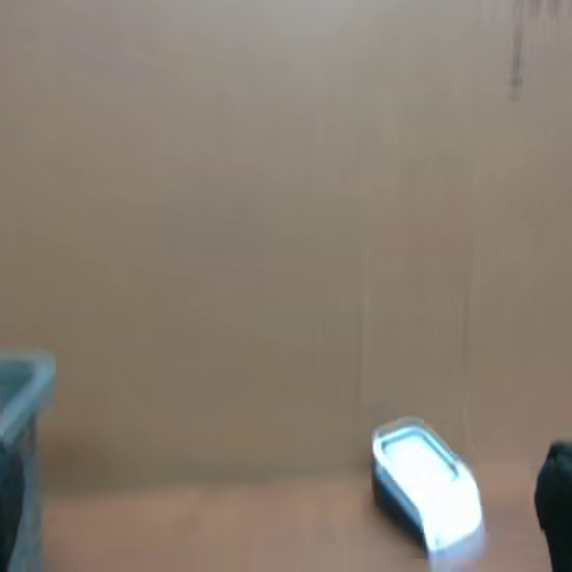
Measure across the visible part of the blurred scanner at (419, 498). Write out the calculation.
Real size ≈ 11.7 cm
Edge pixels: (392, 522), (463, 460)
Size in pixels = sqrt((463 - 392)^2 + (522 - 460)^2) = 94 px
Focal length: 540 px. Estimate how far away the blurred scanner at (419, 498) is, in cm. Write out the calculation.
Distance = focal length * real size / size in pixels = 540 * 11.7 / 94 = 67.2 cm
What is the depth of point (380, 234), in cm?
69.2
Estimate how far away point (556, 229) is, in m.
0.699
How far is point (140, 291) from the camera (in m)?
0.701
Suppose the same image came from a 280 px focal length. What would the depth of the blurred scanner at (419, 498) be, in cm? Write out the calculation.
Distance = focal length * real size / size in pixels = 280 * 11.7 / 94 = 34.9 cm
